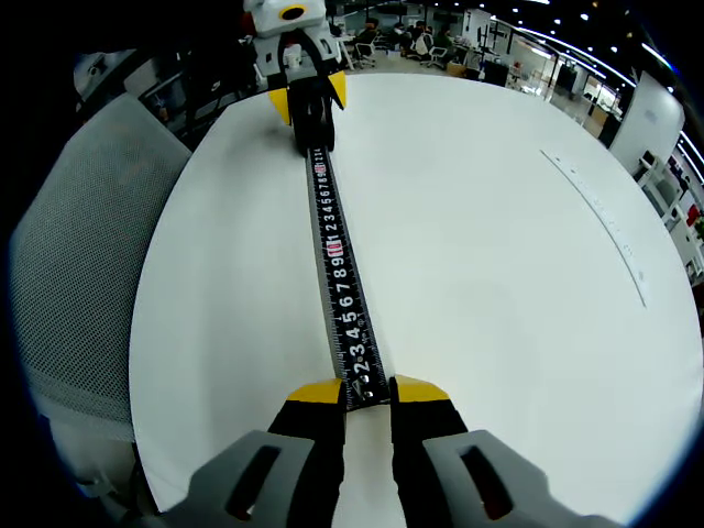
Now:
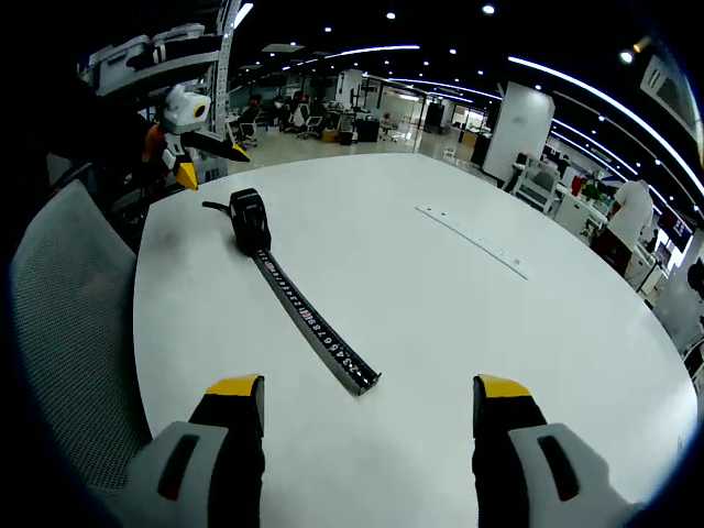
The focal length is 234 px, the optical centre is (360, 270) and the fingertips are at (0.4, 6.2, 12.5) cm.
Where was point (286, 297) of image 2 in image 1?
[318, 213]
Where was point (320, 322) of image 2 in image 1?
[349, 267]
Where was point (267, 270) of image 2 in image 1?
[313, 172]
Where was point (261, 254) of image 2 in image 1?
[316, 154]
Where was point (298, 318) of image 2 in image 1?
[319, 251]
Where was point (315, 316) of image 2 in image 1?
[346, 253]
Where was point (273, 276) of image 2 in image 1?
[316, 182]
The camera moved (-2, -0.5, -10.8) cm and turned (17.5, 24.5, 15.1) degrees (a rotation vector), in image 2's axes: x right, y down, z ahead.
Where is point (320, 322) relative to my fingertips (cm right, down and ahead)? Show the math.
Same point in image 1: (349, 267)
Lens distortion: small
Without the rotation = (349, 267) rotated by (-17.5, -24.5, -15.1) degrees = (247, 364)
Disparity in x = 247 − 320 = -73 px
Pixels from centre = 247 − 360 = -113 px
Depth = (focal length × move right − pixels from centre × move ahead) ÷ disparity = (234 × (-2) − (-113) × (-10.8)) ÷ (-73) = (-468 − 1220.4) ÷ (-73) = -1688.4 ÷ (-73) = 23.1 cm
Right of the camera ≈ -4.1 cm
Down from the camera ≈ 5.3 cm
From the fingertips = (right, down, depth) − fingertips = (-4.1, 5.3, 23.1) − (0.4, 6.2, 12.5) = (-4.5, -0.9, 10.6) cm
Would closing now pinch that exact spot? no
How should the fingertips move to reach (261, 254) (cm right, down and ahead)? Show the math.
Same point in image 1: (316, 154)
Lens distortion: small
Without the rotation = (316, 154) rotated by (-17.5, -24.5, -15.1) degrees = (182, 249)
Disparity in x = 182 − 261 = -79 px
Pixels from centre = 182 − 360 = -178 px
Depth = (focal length × move right − pixels from centre × move ahead) ÷ disparity = (234 × (-2) − (-178) × (-10.8)) ÷ (-79) = (-468 − 1922.4) ÷ (-79) = -2390.4 ÷ (-79) = 30.3 cm
Right of the camera ≈ -13.8 cm
Down from the camera ≈ -2.2 cm
From the fingertips = (right, down, depth) − fingertips = (-13.8, -2.2, 30.3) − (0.4, 6.2, 12.5) = (-14.2, -8.4, 17.8) cm
Would closing now pinch that exact spot? no
